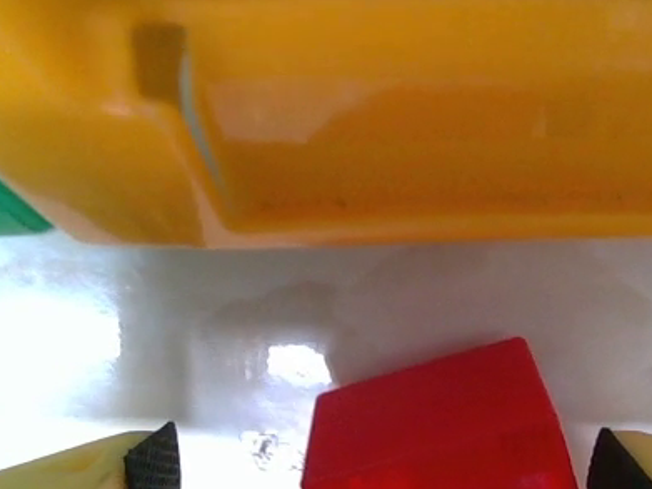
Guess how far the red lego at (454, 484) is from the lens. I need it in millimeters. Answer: Its depth is about 75 millimeters.
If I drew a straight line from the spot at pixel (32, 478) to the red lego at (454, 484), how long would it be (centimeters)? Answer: Somewhere around 4.9 centimeters.
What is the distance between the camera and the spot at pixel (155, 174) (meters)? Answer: Around 0.047 meters.
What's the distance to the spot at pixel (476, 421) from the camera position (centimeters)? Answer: 7.9 centimeters, roughly.
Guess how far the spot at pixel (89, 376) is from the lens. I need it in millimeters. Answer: That's 105 millimeters.
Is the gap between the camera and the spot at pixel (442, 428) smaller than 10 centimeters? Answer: Yes.
